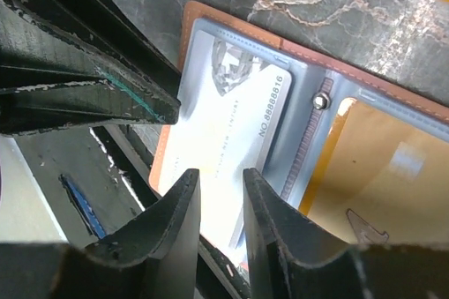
Estimate the left/right move needed to align the gripper with the gold card. Use inches. Use signs: + is right. 2.3
What's the straight-line gap from fingertip to the card holder at (x=428, y=139), in inches? 2.9
